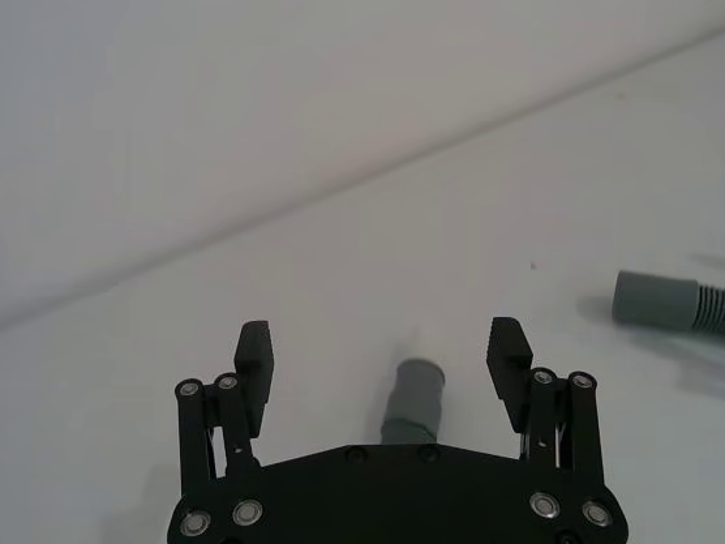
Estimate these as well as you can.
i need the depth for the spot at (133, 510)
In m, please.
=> 0.217 meters
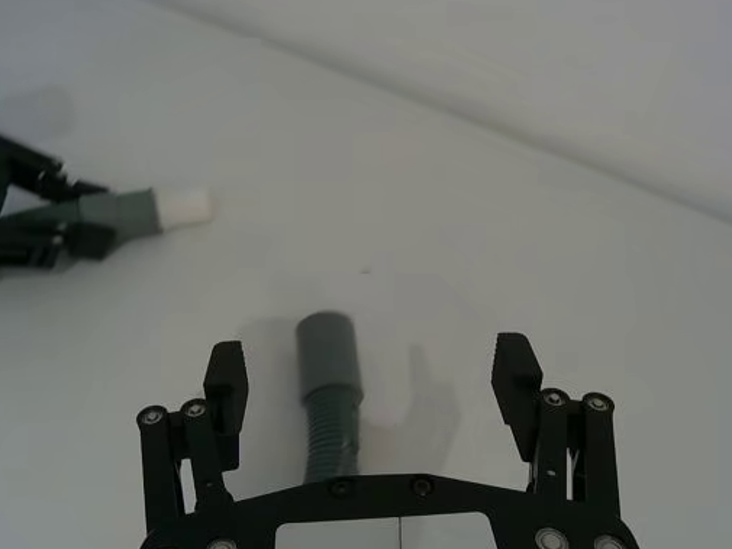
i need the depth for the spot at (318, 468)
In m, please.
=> 0.207 meters
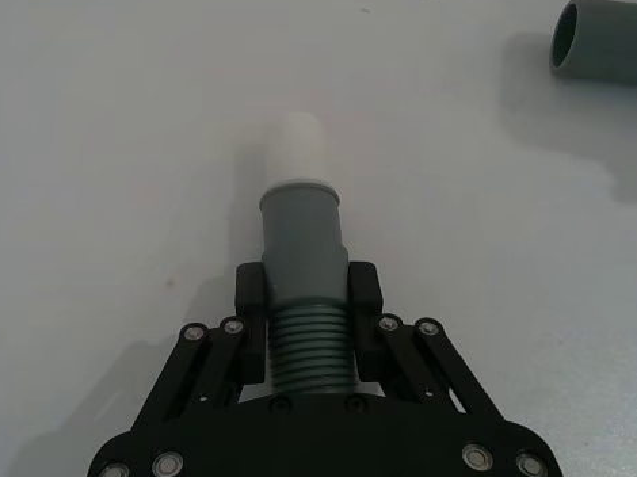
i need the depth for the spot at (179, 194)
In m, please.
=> 0.155 meters
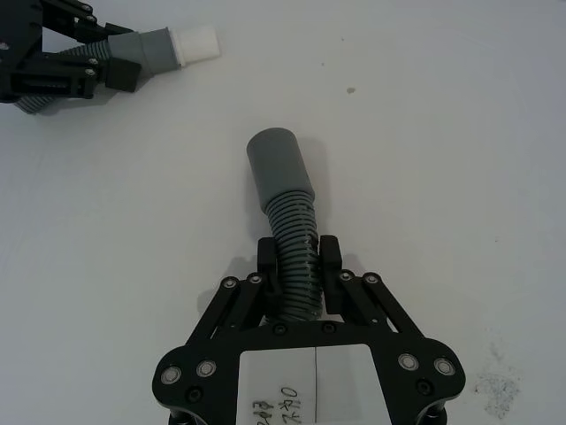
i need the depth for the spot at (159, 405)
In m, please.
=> 0.148 meters
